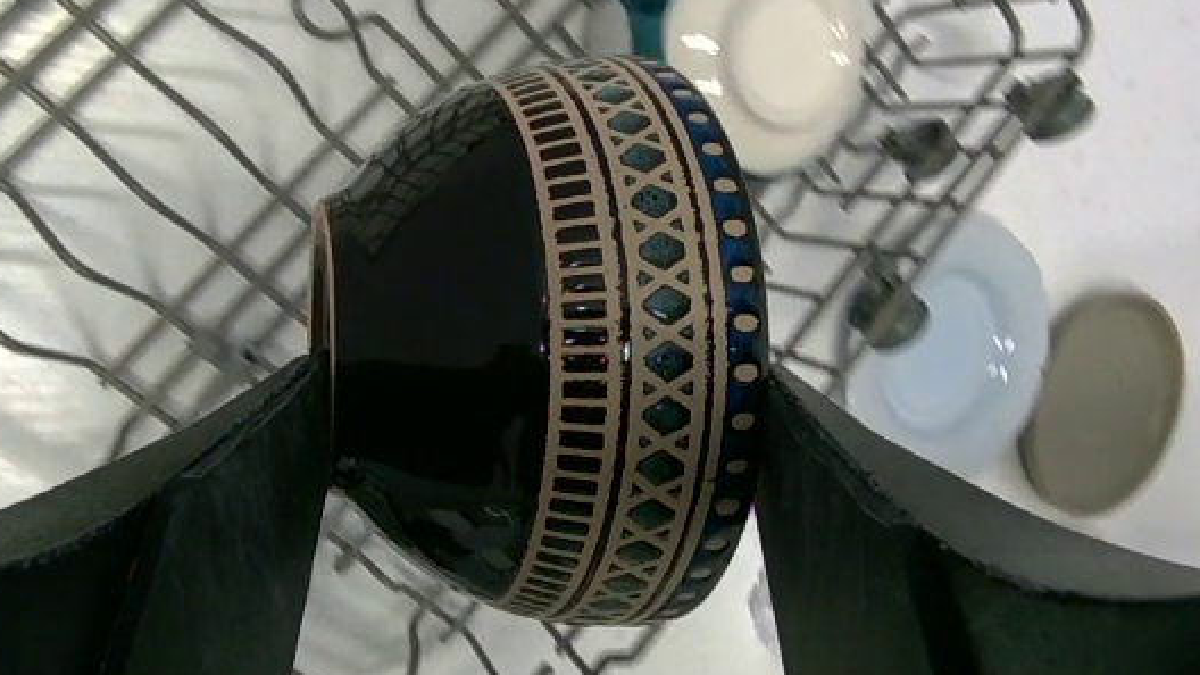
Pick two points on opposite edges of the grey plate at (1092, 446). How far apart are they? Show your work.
Actual span ≈ 14.4 cm
Opposite edges: (1073, 512), (1138, 295)
Apparent span = √((1138 − 1073)² + (512 − 295)²) = 227 px
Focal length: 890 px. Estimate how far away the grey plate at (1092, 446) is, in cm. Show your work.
Depth = focal length × actual span ÷ apparent span = 890 × 14.4 ÷ 227 = 56.5 cm
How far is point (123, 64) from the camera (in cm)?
30.2
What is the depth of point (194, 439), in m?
0.106
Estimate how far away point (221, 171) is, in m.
0.320
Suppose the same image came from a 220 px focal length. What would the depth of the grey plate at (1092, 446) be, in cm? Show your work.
Depth = focal length × actual span ÷ apparent span = 220 × 14.4 ÷ 227 = 14.0 cm
